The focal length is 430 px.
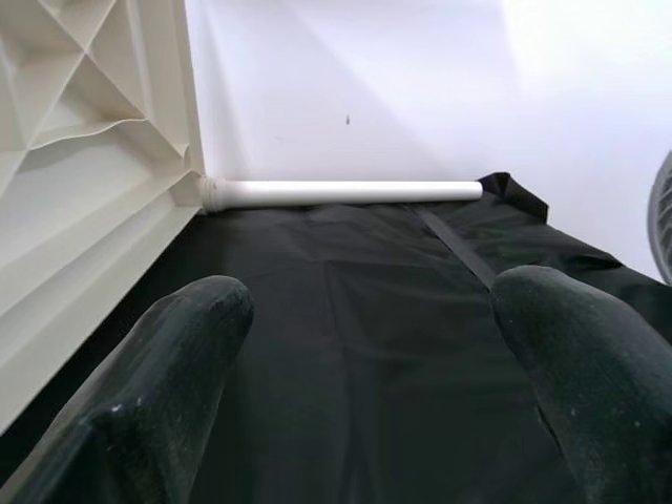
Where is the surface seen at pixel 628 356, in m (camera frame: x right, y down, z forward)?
(0.043, 0.017, 0.062)

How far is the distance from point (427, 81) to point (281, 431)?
550 millimetres

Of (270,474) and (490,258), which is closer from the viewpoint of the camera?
(270,474)

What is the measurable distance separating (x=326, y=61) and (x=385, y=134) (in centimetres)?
13.6

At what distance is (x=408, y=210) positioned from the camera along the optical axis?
22.09 inches

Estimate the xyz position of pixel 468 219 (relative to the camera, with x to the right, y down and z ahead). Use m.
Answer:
(0.164, -0.030, 0.521)

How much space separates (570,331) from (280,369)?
20.1 centimetres

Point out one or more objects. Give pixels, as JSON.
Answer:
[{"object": "white wall", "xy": [420, 75]}]

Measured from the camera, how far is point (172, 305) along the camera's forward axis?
0.078 m

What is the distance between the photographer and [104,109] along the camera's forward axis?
0.908ft

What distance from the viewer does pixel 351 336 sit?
28.3 cm

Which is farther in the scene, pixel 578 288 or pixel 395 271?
pixel 395 271

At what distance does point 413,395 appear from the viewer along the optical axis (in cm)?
22.9

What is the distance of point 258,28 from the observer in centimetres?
56.3

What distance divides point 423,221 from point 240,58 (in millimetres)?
331

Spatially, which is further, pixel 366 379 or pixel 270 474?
pixel 366 379

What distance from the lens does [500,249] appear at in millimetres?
425

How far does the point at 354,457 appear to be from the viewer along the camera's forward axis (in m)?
0.192
